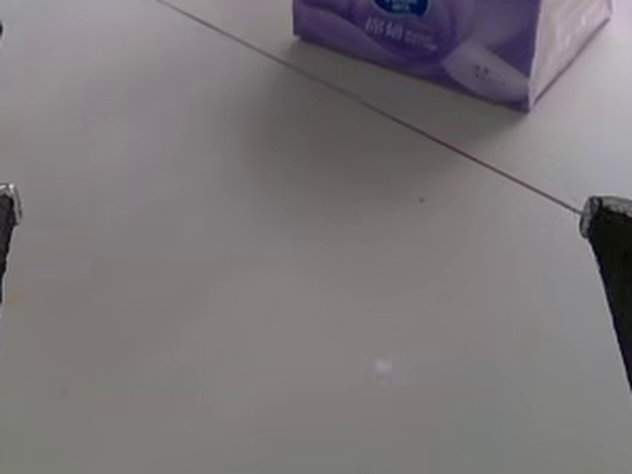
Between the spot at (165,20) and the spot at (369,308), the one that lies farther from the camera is the spot at (165,20).
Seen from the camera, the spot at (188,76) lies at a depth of 38.5 cm.
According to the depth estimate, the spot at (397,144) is 34.1 cm from the camera.
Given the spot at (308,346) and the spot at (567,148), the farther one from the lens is the spot at (567,148).
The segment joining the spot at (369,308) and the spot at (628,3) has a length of 21.7 cm.
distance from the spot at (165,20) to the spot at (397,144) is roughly 15.6 cm
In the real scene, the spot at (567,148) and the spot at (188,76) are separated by 17.0 cm, point to point.
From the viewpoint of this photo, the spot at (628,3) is 39.8 cm away.
